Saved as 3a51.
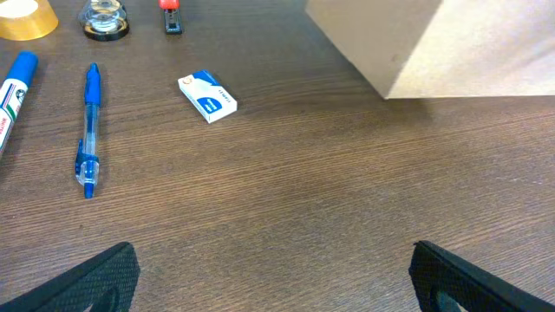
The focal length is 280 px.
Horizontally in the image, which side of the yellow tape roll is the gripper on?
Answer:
Right.
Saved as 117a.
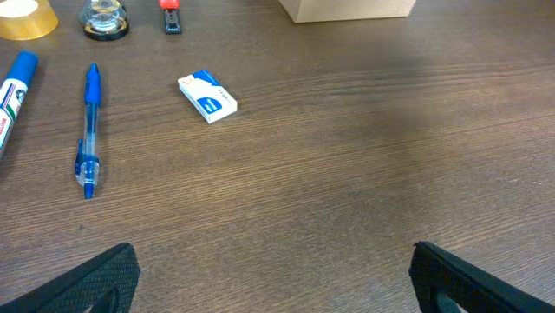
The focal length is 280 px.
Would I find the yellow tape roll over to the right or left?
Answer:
Left.
